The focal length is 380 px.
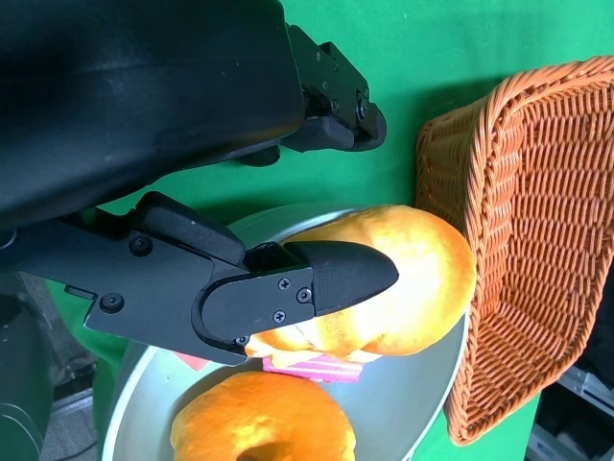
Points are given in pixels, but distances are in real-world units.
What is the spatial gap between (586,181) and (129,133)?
36.9cm

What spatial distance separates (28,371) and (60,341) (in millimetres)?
459

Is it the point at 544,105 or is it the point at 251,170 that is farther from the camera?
the point at 544,105

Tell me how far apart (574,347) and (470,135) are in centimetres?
28.8

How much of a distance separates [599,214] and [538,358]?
0.497 feet

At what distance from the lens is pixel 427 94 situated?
0.275 m

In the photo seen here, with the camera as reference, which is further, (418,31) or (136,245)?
(418,31)

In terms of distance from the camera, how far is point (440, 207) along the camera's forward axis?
0.876ft

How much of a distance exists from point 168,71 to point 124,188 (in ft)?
0.076

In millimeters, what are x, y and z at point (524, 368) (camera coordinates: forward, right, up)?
(365, 207, -134)

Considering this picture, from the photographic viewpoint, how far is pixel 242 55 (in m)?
0.078

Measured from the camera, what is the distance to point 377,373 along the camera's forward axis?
0.284 meters

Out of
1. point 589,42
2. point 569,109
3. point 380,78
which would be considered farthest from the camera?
point 589,42

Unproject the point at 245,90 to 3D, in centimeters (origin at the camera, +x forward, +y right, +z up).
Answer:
(7.9, -1.5, 3.0)

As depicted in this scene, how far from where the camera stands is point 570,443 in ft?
4.123

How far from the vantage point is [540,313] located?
382 millimetres

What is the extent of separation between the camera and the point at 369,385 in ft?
0.925

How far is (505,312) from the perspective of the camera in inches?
15.77

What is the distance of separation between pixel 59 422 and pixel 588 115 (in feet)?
3.640

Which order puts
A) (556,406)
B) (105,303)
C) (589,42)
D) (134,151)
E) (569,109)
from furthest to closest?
(556,406) > (589,42) > (569,109) > (105,303) > (134,151)

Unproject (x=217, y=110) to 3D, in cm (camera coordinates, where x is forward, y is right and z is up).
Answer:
(7.5, -1.9, 2.4)

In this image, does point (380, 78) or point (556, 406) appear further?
point (556, 406)

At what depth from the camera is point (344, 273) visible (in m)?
0.119
